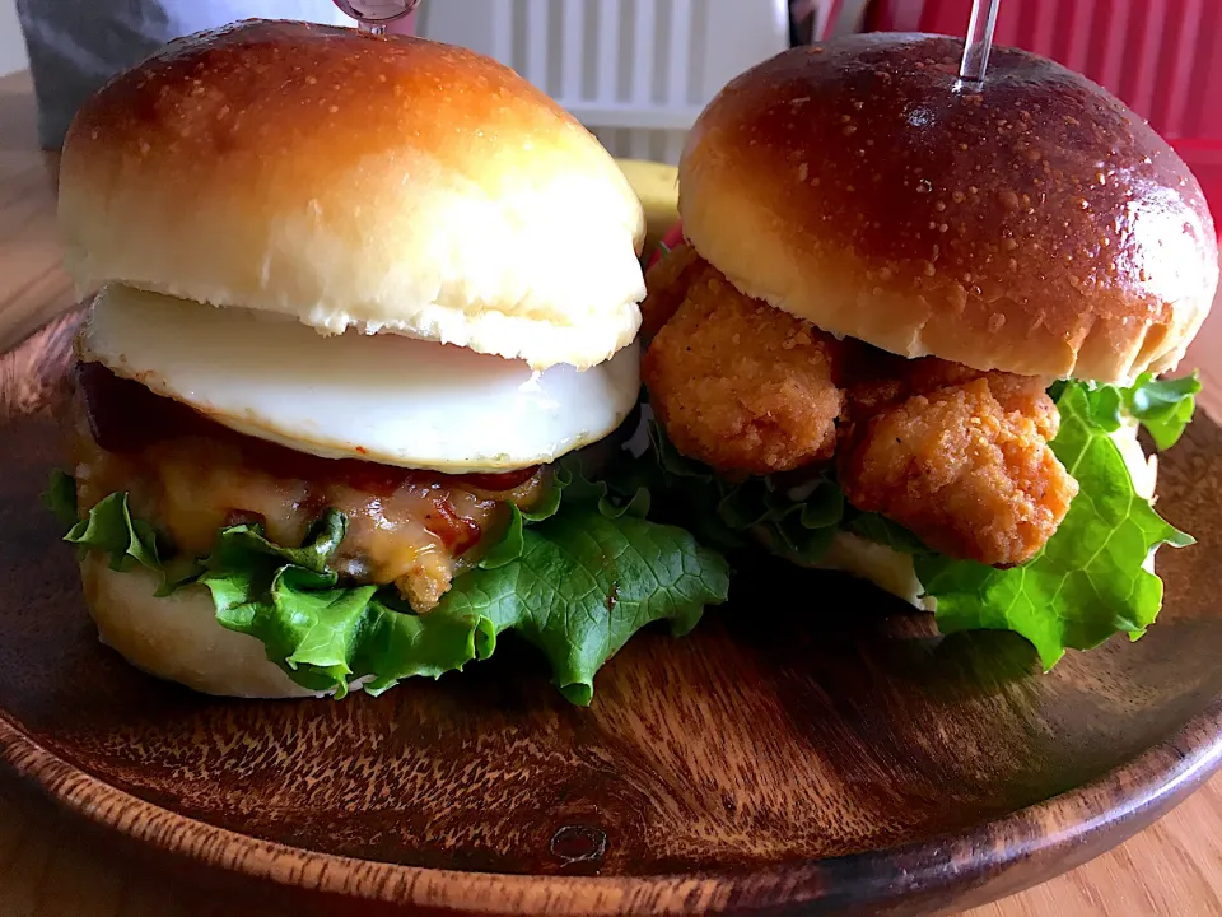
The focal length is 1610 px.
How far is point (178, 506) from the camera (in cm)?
27.8
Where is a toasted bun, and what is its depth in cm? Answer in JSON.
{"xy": [355, 190], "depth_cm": 25.6}
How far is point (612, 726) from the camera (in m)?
0.285
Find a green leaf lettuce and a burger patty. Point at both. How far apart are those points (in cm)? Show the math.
Green leaf lettuce: pixel (512, 587), depth ~ 29.1 cm
Burger patty: pixel (283, 489), depth ~ 27.9 cm
Difference across the image ~ 4.3 cm
Depth difference = 29.1 - 27.9 = 1.2 cm
Distance = sqrt(difference across the image**2 + depth difference**2) = sqrt(4.3**2 + 1.2**2) = 4.5 cm
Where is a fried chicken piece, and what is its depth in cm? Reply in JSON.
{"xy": [957, 459], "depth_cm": 29.0}
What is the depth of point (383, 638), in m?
0.279
